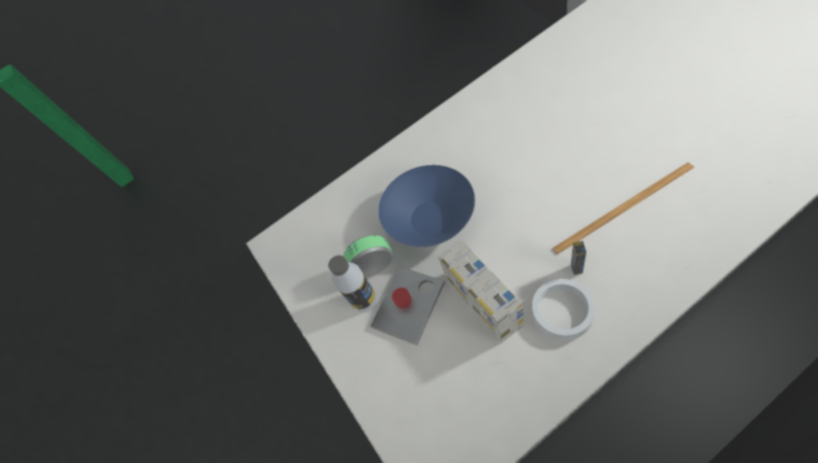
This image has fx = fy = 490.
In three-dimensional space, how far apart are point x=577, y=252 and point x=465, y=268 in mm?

173 mm.

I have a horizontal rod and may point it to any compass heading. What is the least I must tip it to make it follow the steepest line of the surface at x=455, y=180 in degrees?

49 degrees.

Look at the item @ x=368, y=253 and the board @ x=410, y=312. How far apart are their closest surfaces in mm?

18 mm.

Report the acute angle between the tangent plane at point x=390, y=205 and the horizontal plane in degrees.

46 degrees.

